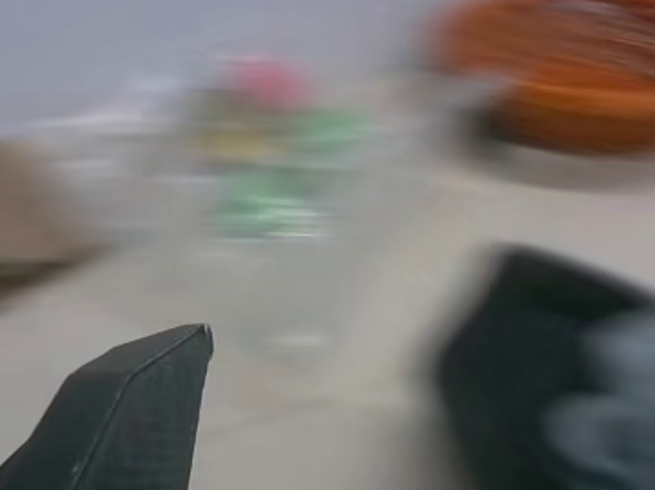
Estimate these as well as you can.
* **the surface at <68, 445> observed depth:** 6.6 cm
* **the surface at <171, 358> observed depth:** 8.5 cm
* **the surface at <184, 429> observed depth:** 8.9 cm
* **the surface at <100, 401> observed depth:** 7.1 cm
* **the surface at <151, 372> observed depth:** 8.0 cm
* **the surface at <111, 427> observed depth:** 6.8 cm
